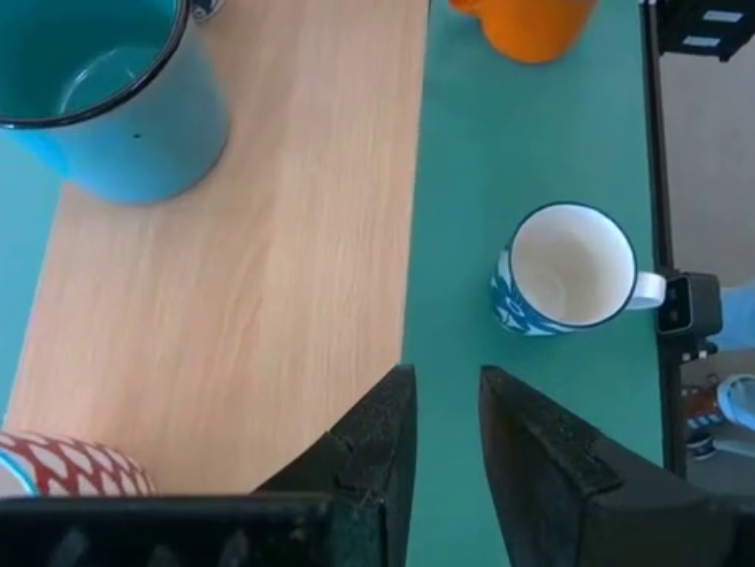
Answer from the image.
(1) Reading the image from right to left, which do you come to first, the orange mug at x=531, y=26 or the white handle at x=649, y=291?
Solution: the white handle
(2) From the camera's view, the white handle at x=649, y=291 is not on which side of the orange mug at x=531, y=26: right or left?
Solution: left
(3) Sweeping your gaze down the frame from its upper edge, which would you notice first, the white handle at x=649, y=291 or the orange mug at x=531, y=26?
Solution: the orange mug
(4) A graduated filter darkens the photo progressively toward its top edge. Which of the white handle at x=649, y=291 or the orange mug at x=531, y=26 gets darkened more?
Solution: the orange mug
